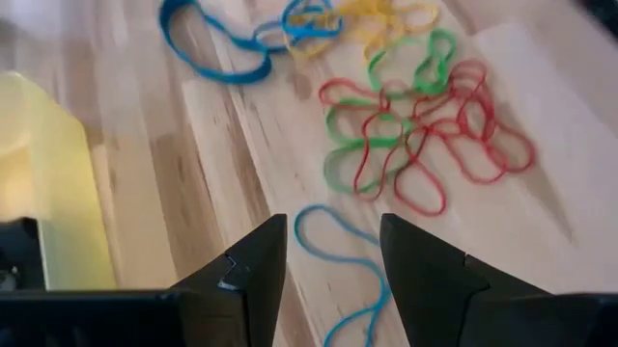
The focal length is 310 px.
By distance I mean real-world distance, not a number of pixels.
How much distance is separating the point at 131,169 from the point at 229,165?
96mm

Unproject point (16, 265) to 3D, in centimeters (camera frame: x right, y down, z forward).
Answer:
(-24.9, 7.6, 26.3)

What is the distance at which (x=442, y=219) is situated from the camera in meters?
0.23

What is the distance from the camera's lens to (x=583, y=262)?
0.21 metres

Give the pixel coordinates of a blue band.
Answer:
(337,260)

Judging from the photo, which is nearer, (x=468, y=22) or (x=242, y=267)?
(x=242, y=267)

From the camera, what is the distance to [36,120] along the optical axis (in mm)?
249

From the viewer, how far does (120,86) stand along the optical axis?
32.2 cm

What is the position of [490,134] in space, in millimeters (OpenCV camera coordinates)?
(144, -33, 249)

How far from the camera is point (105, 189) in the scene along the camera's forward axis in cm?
28.5

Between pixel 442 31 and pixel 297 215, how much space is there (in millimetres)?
214

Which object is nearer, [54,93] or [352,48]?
[352,48]

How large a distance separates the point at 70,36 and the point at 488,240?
0.48 meters

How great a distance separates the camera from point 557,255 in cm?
21.6

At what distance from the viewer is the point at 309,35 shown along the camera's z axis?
30.2cm

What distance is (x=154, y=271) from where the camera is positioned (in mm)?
255

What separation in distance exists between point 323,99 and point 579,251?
0.732 ft

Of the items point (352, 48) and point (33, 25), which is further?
point (33, 25)
